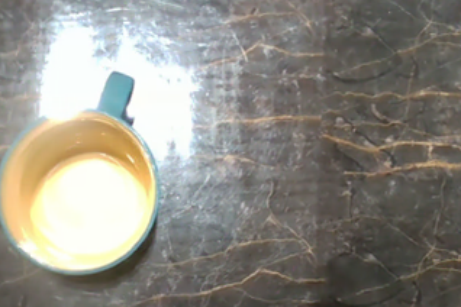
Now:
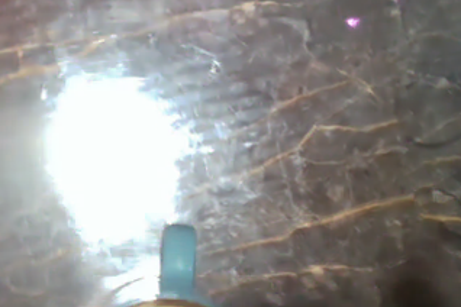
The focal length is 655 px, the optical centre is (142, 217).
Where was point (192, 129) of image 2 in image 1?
[157, 22]
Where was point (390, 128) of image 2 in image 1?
[316, 59]
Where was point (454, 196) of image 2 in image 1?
[352, 125]
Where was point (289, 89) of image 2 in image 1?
[243, 8]
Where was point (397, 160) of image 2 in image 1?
[315, 86]
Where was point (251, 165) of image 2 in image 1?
[198, 63]
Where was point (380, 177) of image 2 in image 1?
[298, 97]
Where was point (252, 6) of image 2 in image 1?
out of view
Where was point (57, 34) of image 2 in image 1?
out of view
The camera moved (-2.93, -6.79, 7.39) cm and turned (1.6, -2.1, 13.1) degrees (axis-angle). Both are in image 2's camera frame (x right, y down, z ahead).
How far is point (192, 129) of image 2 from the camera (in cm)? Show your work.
In image 1: (157, 22)
Lens distortion: small
Without the rotation = (157, 22) rotated by (-1.6, 2.1, -13.1) degrees = (138, 40)
Parallax in y = 40 − 129 = -89 px
Pixels from centre = 40 − 217 = -177 px
Depth = (focal length × move down − pixels from centre × move ahead) / parallax = (655 × (-6.79) − (-177) × 7.39) / (-89) = (-4447.45 − (-1308.03)) / (-89) = -3139.42 / (-89) = 35.3 cm
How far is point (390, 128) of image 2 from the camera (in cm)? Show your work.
In image 1: (316, 59)
Lens distortion: small
Without the rotation = (316, 59) rotated by (-1.6, 2.1, -13.1) degrees = (302, 39)
Parallax in y = 39 − 128 = -89 px
Pixels from centre = 39 − 217 = -178 px
Depth = (focal length × move down − pixels from centre × move ahead) / parallax = (655 × (-6.79) − (-178) × 7.39) / (-89) = (-4447.45 − (-1315.42)) / (-89) = -3132.03 / (-89) = 35.2 cm
